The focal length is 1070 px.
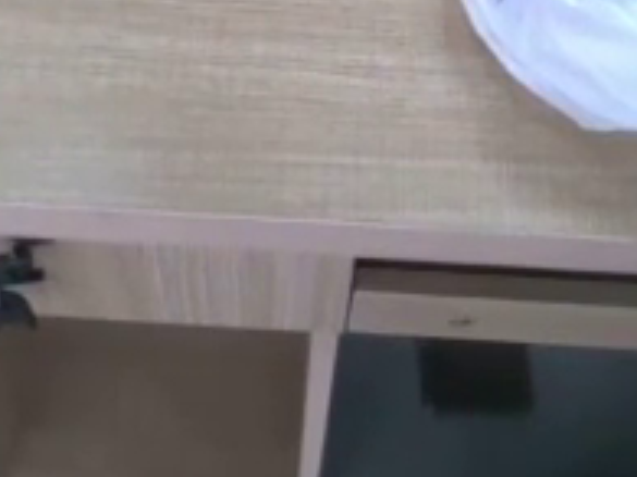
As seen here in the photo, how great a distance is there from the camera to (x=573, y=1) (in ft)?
1.287

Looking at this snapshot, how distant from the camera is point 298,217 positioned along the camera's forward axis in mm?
423

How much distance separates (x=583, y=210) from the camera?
1.424 ft

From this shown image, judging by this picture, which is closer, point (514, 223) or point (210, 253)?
point (514, 223)

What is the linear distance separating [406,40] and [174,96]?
10.5 centimetres

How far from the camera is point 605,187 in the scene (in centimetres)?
44.0

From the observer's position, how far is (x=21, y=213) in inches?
16.61

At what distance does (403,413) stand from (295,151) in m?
0.737

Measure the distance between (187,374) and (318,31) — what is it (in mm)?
592

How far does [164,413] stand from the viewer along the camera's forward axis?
0.986 m

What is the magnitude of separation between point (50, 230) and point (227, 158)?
7.7cm

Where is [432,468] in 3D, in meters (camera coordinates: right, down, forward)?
(0.113, 0.231, 1.111)

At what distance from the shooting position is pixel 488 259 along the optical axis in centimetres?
44.0

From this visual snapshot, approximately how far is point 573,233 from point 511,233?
0.97 inches

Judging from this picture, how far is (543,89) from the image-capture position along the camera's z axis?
431 millimetres

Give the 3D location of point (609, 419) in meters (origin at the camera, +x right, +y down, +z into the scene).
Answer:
(0.299, 0.186, 1.145)

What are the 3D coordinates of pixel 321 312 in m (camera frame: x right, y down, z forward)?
(0.001, 0.036, 0.538)

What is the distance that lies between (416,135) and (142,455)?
608 mm

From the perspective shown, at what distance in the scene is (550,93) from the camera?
0.431 m
